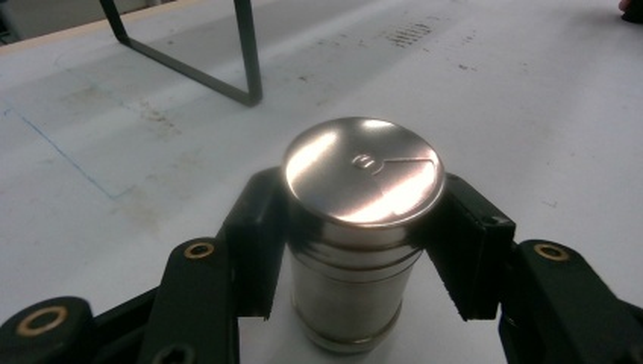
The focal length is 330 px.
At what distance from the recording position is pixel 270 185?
87 mm

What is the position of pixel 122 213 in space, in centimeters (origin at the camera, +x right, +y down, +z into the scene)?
(-10.6, 1.6, 17.3)

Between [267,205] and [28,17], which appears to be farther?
[28,17]

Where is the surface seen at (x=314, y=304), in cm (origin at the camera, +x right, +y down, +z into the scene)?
(-0.2, 3.5, 9.4)

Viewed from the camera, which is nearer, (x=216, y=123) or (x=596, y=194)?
(x=596, y=194)

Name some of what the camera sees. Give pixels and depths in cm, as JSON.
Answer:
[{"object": "steel can", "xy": [357, 234], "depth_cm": 7.1}]

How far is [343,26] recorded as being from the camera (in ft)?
1.199

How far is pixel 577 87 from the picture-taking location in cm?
27.4

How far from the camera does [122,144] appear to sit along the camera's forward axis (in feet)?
0.698

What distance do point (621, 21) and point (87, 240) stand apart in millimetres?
561

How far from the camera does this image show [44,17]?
132.1 cm

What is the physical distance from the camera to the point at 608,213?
0.577 ft

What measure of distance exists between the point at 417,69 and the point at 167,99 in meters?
0.212

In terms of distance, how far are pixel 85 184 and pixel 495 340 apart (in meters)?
0.221

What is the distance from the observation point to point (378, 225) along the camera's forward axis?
0.230ft

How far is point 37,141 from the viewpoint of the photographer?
215 millimetres

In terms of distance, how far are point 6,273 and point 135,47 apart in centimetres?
24.3

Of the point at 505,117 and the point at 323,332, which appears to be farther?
the point at 505,117
